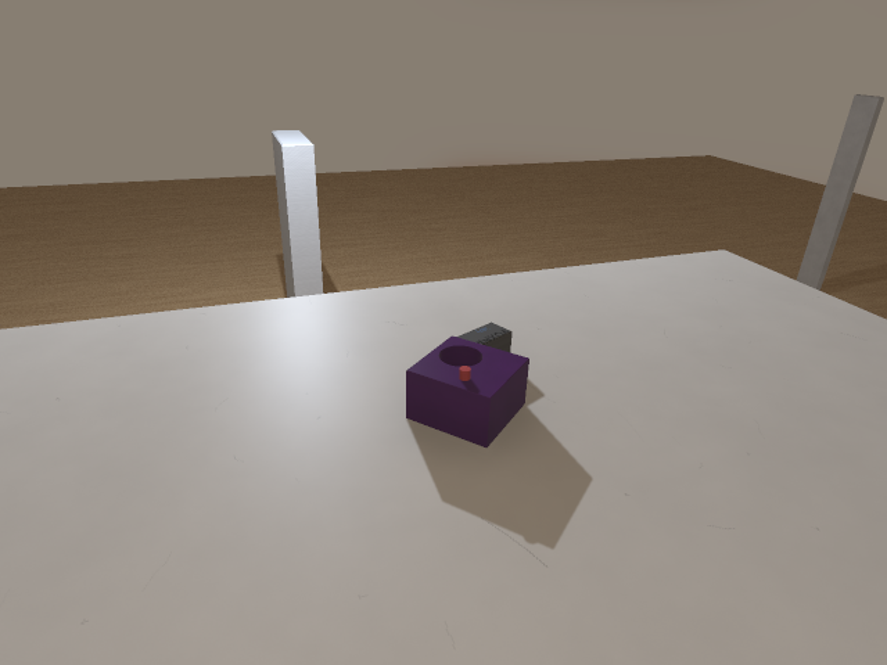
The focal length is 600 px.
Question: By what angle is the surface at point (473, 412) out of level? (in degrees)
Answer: roughly 90°

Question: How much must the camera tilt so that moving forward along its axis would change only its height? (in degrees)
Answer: roughly 63°

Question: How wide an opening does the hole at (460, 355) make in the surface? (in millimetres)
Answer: roughly 32 millimeters

